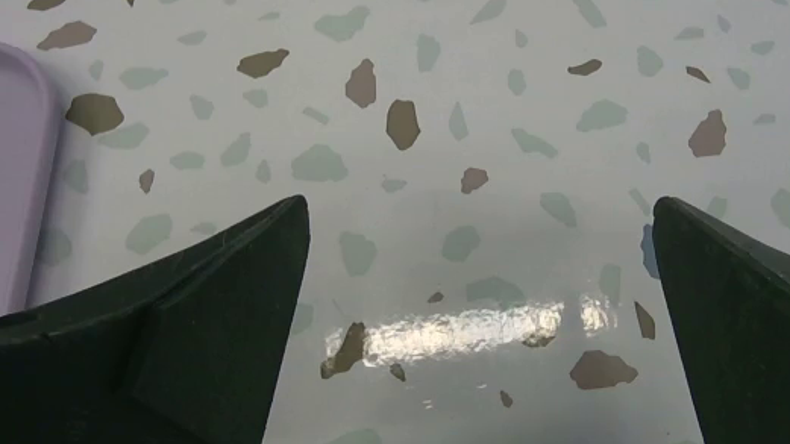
1. How far must I translate sideways so my jaws align with the tray seen at (6, 185)?
16.2 centimetres to the left
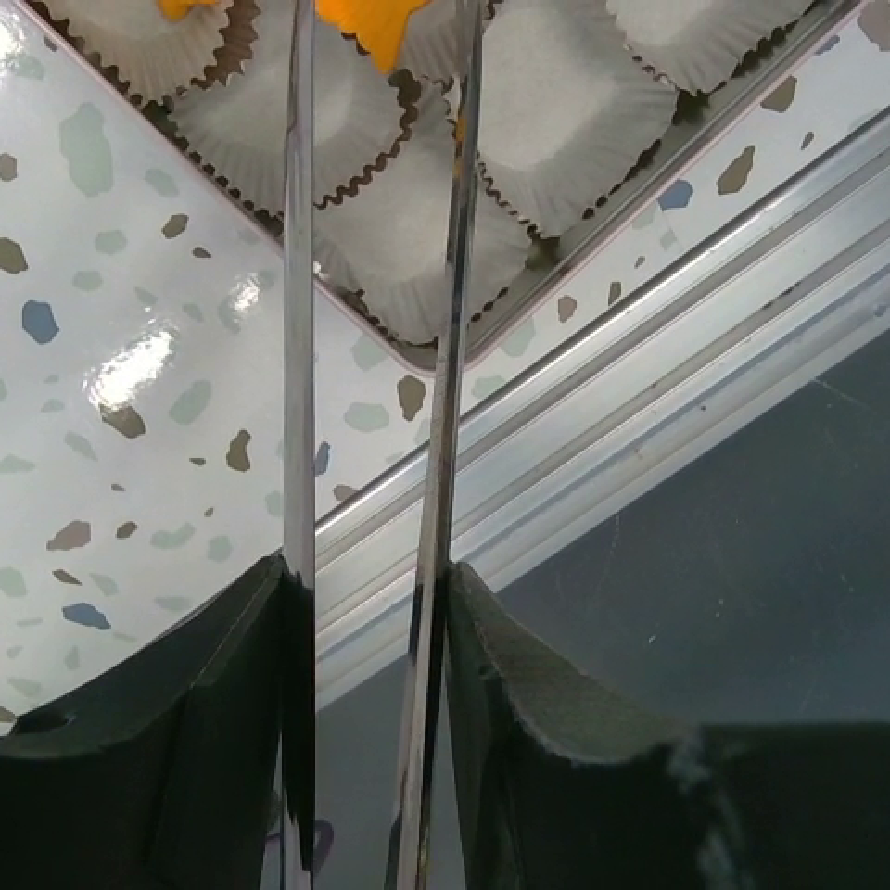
2. How far must I translate sideways so my jaws align with the aluminium rail seen at (672, 355)?
12.4 centimetres to the right
